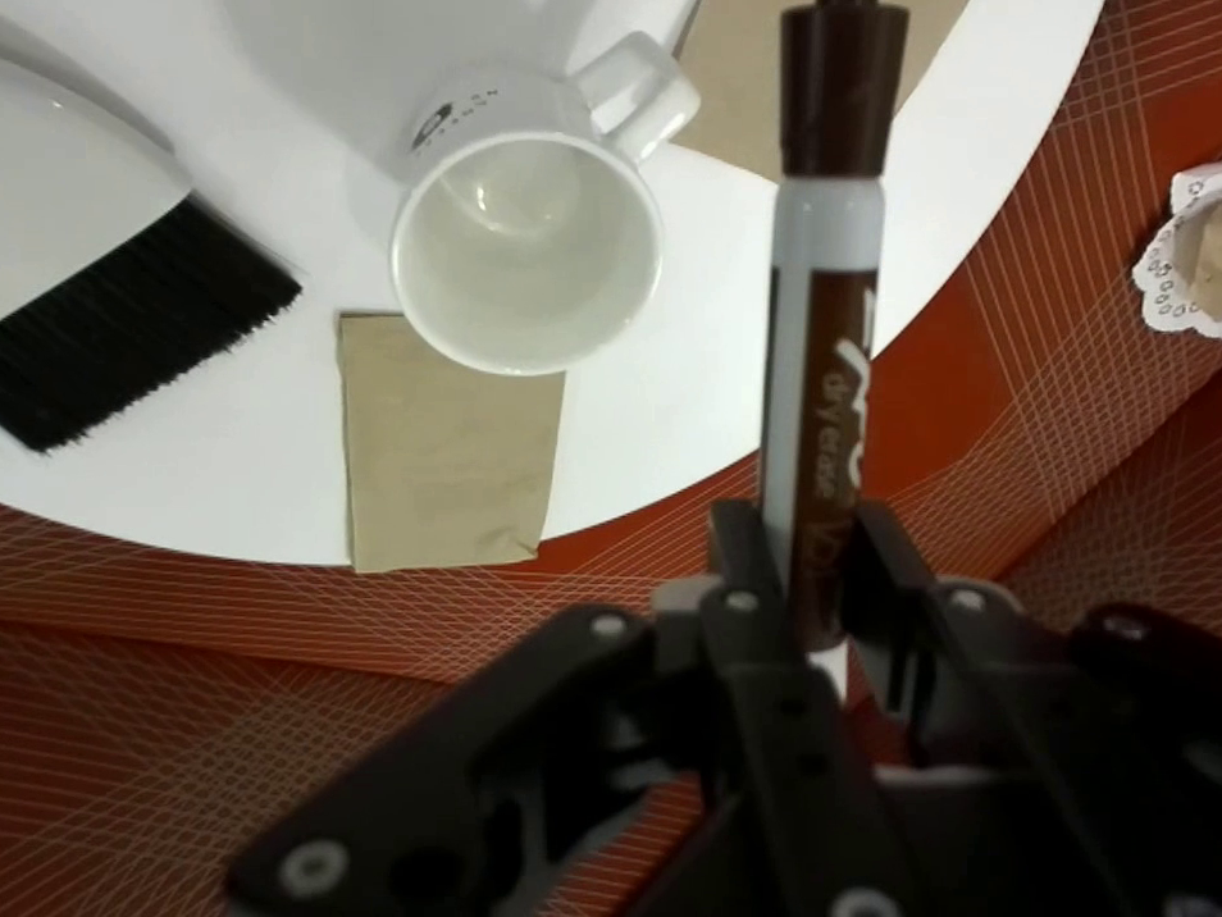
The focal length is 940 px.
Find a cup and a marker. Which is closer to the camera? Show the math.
Cup: at (530, 227), depth ≈ 36.7 cm
Marker: at (843, 35), depth ≈ 12.6 cm
Compare the depths: 12.6 < 36.7
Closer to the camera: marker
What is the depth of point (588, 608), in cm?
12.1
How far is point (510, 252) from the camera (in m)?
0.364
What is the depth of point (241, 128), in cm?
35.1
